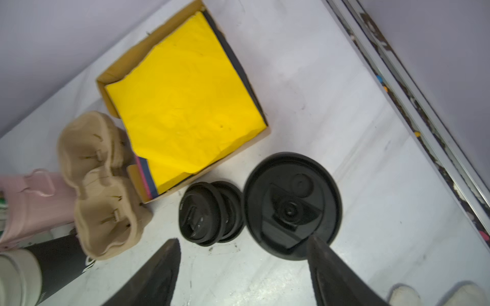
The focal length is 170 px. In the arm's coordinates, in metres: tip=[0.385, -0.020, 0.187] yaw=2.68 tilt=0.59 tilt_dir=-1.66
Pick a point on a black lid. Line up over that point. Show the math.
Black lid: at (291, 195)
Going straight down, the gripper lands at: (255, 215)
Gap right in the picture ≈ 0.031 m
Gap up in the picture ≈ 0.016 m
Picture right, in the arm's axes = (cos(yaw), sin(yaw)) = (cos(2.68), sin(2.68)) = (-0.895, 0.445)
Picture up, in the arm's axes = (-sin(yaw), cos(yaw)) = (-0.445, -0.895)
Move = gap right × picture right + gap up × picture up = 0.031 × (-0.895, 0.445) + 0.016 × (-0.445, -0.895) = (-0.035, -0.001) m
Goal = tip + move = (0.385, -0.020) + (-0.035, -0.001) = (0.350, -0.021) m
Distance to move = √((-0.035)² + (-0.001)²) = 0.035 m
Lined up to begin with (within 0.02 m)? 0.035 ≥ 0.02, so no
